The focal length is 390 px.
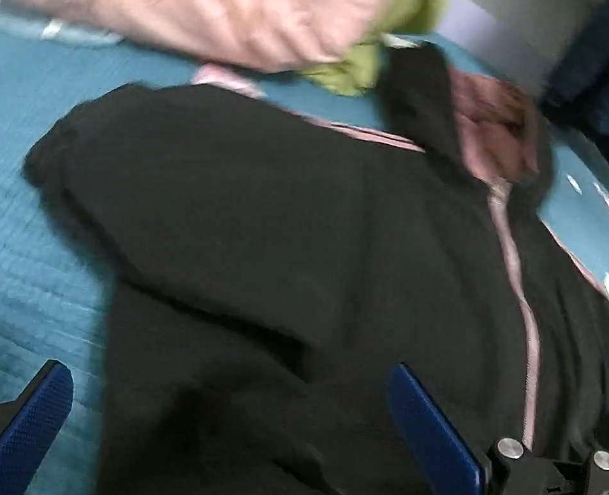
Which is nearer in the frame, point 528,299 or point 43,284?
point 43,284

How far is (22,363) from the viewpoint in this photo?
159 millimetres

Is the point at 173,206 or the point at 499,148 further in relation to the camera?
the point at 499,148

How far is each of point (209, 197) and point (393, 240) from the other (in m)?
0.132

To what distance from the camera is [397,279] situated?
0.246 metres

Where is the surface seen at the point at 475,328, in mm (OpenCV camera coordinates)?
(127, 57, 262)

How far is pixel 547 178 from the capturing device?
0.427 metres

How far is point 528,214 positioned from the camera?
16.38 inches

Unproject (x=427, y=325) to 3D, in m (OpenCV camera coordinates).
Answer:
(0.079, 0.048, 0.236)

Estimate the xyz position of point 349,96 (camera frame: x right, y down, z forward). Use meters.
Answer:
(0.060, -0.184, 0.457)

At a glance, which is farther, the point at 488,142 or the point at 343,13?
the point at 488,142

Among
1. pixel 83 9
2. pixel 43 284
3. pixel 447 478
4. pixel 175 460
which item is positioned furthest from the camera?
pixel 83 9

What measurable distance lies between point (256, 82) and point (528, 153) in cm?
34.4

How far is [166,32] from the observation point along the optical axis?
13.81 inches

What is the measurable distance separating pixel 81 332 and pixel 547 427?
35.1 cm

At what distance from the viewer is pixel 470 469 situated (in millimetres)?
69

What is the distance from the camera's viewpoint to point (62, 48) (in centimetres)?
31.6

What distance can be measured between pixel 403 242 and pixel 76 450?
0.792ft

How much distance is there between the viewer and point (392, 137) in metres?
0.417

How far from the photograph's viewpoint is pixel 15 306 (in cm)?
17.3

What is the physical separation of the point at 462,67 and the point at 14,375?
944 millimetres

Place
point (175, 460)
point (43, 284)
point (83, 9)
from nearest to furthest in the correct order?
point (175, 460), point (43, 284), point (83, 9)

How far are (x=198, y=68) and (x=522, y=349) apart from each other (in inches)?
15.99
